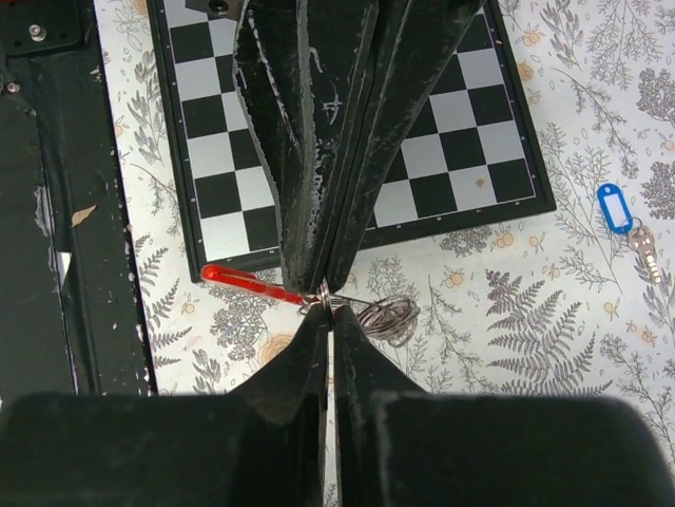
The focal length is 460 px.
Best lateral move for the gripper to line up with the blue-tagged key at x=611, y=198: right.
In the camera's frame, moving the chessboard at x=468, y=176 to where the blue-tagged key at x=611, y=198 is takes 14 cm to the right, 1 cm down and 2 cm forward.
